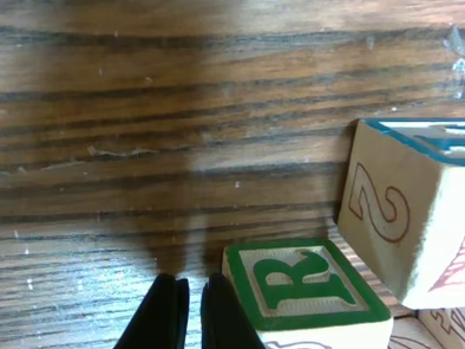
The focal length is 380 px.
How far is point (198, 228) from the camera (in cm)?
9.8
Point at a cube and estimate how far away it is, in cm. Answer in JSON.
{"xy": [449, 223], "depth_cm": 6.7}
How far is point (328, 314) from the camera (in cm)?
7.6
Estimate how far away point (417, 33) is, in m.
0.09
